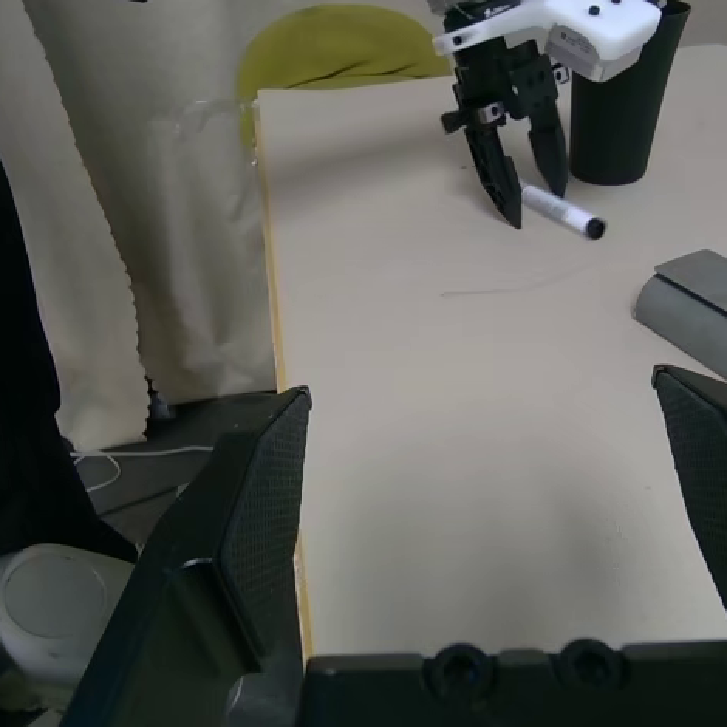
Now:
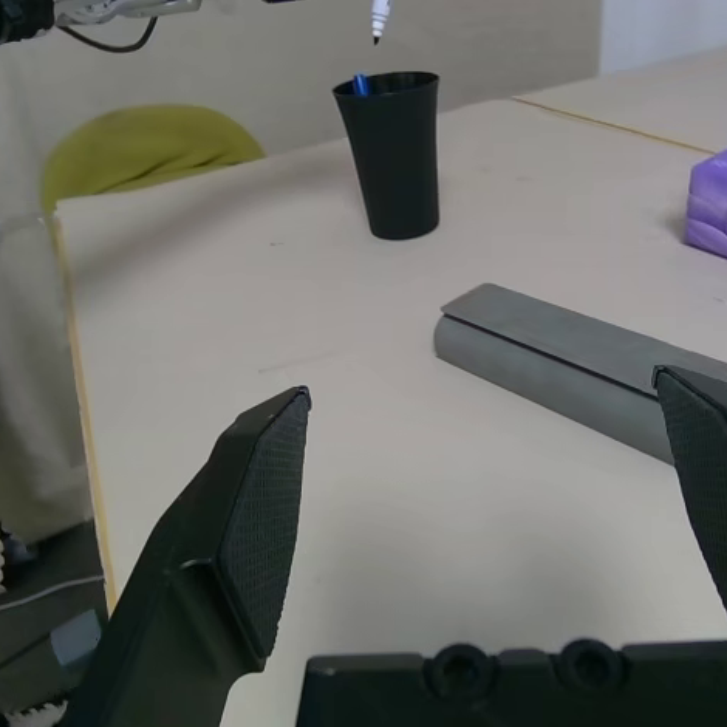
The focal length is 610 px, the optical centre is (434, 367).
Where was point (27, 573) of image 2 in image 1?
[165, 429]
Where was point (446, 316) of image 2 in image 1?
[658, 277]
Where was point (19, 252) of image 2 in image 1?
[206, 135]
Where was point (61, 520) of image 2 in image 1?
[200, 391]
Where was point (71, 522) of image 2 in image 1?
[207, 394]
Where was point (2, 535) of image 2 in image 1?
[150, 392]
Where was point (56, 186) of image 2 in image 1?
[252, 75]
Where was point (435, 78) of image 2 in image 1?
[686, 8]
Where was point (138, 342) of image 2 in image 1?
[329, 243]
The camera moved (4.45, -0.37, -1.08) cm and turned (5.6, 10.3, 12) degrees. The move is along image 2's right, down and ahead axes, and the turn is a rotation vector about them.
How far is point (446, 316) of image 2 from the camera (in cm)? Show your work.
In image 1: (658, 277)
Lens distortion: small
With the camera's turn undone = (658, 277) rotated by (-5.6, -10.3, -12) degrees = (523, 309)
Shift in x = 523 - 446 = 77 px
Pixels from centre = 523 - 434 = 89 px
Depth = (focal length * move right - pixels from centre * move ahead) / shift = (610 * 4.45 - 89 * (-1.08)) / 77 = (2714.5 - (-96.12)) / 77 = 2810.62 / 77 = 36.5 cm
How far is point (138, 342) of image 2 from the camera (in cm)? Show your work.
In image 1: (329, 243)
Lens distortion: small
With the camera's turn undone = (329, 243) rotated by (-5.6, -10.3, -12) degrees = (196, 336)
Shift in x = 196 - 138 = 58 px
Pixels from centre = 196 - 434 = -238 px
Depth = (focal length * move right - pixels from centre * move ahead) / shift = (610 * 4.45 - (-238) * (-1.08)) / 58 = (2714.5 - 257.04) / 58 = 2457.46 / 58 = 42.4 cm
